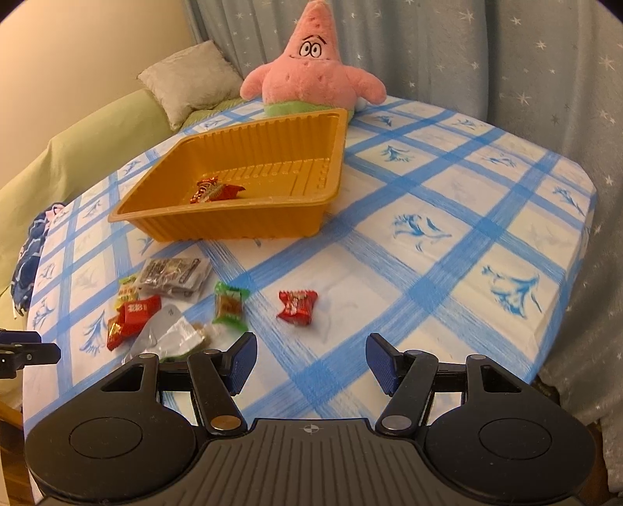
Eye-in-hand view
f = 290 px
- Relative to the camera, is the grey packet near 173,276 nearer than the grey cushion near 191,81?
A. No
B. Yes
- B
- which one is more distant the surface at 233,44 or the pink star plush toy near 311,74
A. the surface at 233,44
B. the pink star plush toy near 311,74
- A
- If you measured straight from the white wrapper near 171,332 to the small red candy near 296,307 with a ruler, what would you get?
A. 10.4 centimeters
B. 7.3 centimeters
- A
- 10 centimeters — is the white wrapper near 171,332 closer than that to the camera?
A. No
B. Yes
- A
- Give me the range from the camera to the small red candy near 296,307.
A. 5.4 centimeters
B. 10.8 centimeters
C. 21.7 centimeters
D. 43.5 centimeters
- C
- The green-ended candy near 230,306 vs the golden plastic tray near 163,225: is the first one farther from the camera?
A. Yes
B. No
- B
